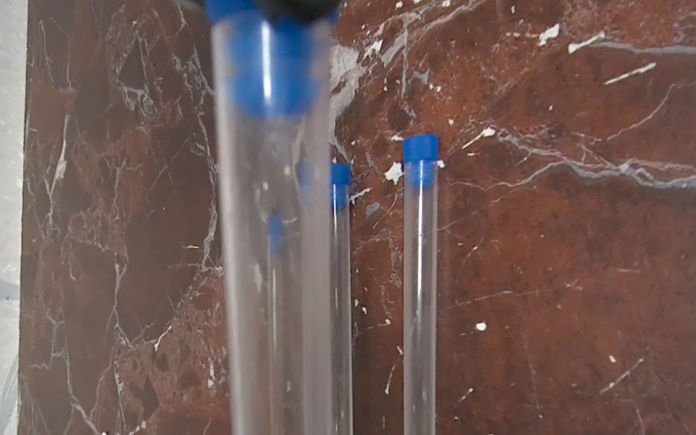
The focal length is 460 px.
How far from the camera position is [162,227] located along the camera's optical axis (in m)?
0.35

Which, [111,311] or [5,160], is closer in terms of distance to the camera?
[111,311]

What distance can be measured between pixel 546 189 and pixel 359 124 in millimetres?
100

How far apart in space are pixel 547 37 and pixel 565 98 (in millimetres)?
27

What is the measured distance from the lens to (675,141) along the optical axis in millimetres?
185

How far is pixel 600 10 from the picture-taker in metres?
0.21

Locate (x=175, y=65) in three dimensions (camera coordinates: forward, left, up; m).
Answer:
(0.364, 0.138, 0.110)

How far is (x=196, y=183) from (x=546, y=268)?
23.6cm

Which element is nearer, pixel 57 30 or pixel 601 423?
pixel 601 423

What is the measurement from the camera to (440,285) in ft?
0.73

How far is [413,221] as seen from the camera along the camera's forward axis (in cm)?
22.6

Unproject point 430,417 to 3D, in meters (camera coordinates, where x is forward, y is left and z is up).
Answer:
(0.209, -0.038, -0.087)

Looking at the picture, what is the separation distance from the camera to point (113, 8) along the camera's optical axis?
1.415 feet

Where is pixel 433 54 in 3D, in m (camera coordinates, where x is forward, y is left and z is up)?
(0.243, -0.040, 0.072)

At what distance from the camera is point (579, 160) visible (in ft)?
0.66

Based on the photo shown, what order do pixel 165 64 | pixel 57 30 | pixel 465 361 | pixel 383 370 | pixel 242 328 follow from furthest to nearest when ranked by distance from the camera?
1. pixel 57 30
2. pixel 165 64
3. pixel 383 370
4. pixel 465 361
5. pixel 242 328

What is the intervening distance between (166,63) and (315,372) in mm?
369

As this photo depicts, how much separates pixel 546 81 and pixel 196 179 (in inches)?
8.97

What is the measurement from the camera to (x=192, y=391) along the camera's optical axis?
30.3cm

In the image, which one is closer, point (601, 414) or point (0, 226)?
point (601, 414)

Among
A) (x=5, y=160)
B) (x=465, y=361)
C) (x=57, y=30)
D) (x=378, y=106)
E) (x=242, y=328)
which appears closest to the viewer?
(x=242, y=328)

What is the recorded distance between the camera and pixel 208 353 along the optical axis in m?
0.30

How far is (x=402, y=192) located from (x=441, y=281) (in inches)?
1.87
